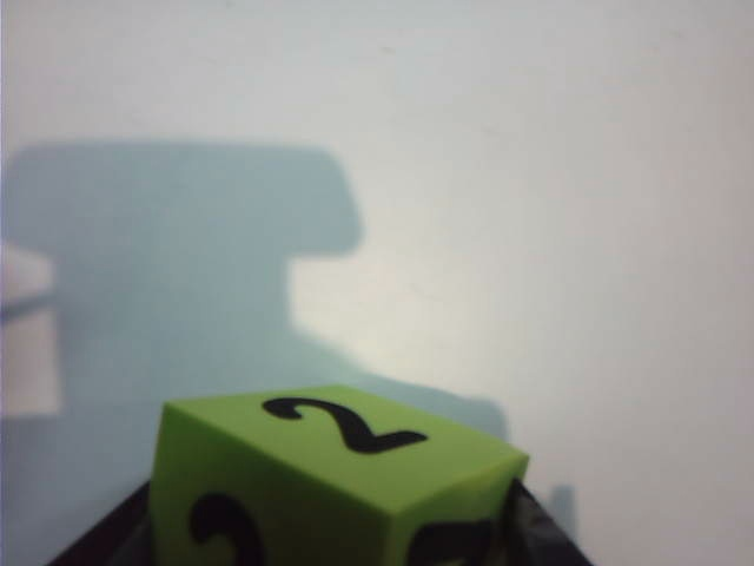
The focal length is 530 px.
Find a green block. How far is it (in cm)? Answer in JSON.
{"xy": [336, 474], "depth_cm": 7.1}
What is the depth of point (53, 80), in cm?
11.7
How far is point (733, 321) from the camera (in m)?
0.143
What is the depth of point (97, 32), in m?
0.118
